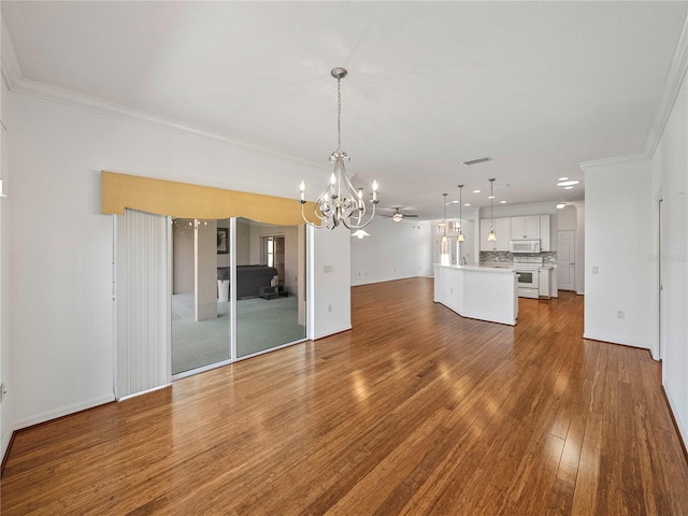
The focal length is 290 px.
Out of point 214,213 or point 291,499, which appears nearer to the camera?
point 291,499

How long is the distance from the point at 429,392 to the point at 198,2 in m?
3.57

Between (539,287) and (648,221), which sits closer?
(648,221)

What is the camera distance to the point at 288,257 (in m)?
4.68

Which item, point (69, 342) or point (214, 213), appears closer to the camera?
point (69, 342)

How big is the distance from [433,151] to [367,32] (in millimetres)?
2510

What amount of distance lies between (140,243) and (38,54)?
1589 millimetres

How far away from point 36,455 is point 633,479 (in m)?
4.12

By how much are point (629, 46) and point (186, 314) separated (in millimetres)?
4689

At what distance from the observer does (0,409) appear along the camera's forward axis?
6.81 ft

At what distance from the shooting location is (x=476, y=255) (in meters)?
10.0

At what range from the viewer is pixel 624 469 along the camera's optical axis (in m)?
1.96

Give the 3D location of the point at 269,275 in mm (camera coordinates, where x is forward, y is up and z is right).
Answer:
(4465, -272, -1145)

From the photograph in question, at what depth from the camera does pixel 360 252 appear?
1124cm

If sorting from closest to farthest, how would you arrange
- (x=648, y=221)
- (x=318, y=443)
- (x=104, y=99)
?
(x=318, y=443)
(x=104, y=99)
(x=648, y=221)

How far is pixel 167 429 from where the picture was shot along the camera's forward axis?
2.43 m

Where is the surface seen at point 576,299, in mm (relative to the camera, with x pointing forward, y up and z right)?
(8062, -1145, 6439)

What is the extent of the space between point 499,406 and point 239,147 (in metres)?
4.13

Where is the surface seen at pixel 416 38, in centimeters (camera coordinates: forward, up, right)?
(190, 144, 47)

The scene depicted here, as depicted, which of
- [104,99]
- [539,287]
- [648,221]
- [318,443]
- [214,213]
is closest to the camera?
[318,443]

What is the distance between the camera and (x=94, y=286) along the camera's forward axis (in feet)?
9.04

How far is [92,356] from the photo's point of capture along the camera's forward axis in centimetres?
275

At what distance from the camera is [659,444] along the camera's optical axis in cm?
220
